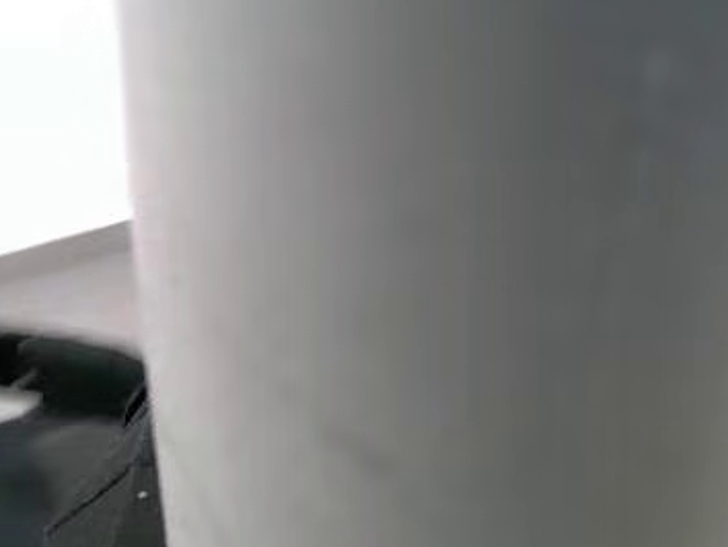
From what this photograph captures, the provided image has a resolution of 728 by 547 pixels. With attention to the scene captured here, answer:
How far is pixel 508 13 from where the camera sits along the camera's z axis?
0.138ft

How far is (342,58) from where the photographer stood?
0.145ft

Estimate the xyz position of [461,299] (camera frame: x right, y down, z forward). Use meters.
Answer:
(0.005, 0.001, 0.047)

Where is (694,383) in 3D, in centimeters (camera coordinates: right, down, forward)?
(1.9, 0.6, 4.9)

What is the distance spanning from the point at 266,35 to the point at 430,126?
10mm

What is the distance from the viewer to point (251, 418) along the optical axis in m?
0.056

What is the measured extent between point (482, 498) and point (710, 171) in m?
0.024

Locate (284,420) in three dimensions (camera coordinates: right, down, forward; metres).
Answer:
(-0.005, 0.010, 0.055)

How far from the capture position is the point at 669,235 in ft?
0.149

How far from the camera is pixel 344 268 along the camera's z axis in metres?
0.049

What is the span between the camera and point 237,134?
49mm

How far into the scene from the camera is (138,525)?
0.224 ft

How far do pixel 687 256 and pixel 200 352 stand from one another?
3.2 cm

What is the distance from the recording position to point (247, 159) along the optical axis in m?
0.049

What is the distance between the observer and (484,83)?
0.043 m

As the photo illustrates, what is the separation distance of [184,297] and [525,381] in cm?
2.3
